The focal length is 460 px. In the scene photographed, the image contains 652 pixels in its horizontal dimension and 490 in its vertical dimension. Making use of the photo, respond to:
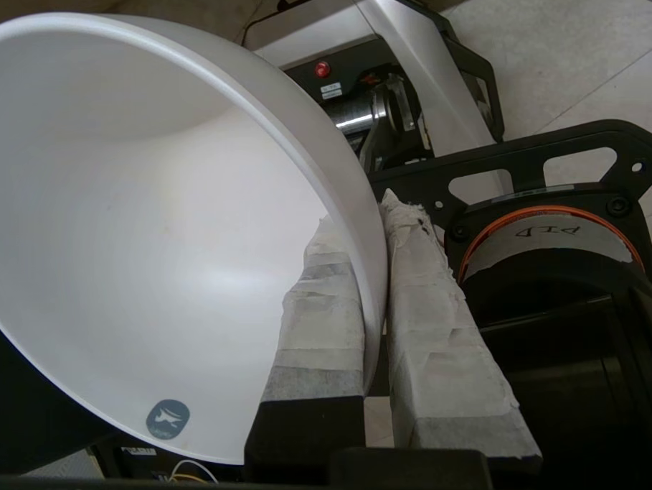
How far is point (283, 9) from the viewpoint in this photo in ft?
2.838

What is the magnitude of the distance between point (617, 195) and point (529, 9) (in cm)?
85.6

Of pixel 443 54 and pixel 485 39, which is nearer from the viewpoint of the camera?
pixel 443 54

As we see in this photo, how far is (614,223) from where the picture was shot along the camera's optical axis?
0.816 feet

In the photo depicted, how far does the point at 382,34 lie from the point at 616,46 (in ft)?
1.655

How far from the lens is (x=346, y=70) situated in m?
0.860

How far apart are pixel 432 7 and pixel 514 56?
0.674ft

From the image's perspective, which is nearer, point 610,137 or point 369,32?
point 610,137

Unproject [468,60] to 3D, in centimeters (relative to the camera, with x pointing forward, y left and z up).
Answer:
(82.0, -25.7, 33.2)

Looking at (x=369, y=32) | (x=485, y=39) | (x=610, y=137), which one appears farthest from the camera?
(x=485, y=39)

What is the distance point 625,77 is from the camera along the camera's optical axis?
0.941 metres

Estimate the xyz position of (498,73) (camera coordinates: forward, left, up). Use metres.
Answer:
(1.006, -0.382, 0.380)

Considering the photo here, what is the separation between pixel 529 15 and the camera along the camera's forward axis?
92.9cm

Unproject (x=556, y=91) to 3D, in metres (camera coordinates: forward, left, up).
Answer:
(0.993, -0.506, 0.336)

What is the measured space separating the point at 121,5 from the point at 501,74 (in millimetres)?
881

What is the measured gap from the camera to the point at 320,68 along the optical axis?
0.847 meters

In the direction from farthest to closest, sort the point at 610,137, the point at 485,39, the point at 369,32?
the point at 485,39, the point at 369,32, the point at 610,137

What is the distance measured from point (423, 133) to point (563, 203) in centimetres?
68.8

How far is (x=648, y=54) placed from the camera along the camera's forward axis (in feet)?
2.982

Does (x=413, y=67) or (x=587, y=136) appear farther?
(x=413, y=67)

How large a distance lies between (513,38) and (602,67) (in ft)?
0.637

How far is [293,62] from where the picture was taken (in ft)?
2.828

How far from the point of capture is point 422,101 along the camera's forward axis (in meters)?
0.855
